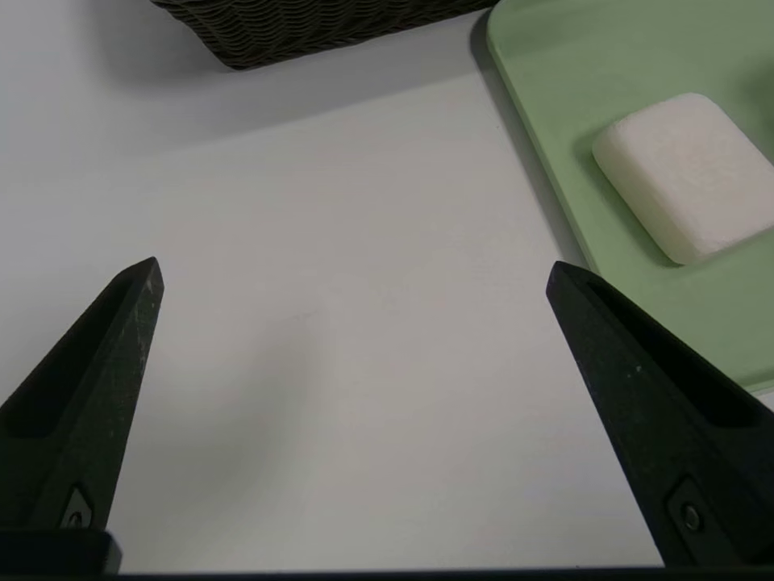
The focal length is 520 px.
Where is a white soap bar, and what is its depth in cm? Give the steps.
Pixel: (692, 173)
Endpoints: (642, 108), (743, 241)
Size in pixels = sqrt((743 - 642)**2 + (241 - 108)**2) = 167 px
Physical size ~ 8.5 cm
Distance from the camera = focal length * physical size / size in pixels = 520 * 8.5 / 167 = 26.5 cm
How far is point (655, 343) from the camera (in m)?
0.092
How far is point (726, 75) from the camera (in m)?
0.308
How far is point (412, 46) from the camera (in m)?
0.343
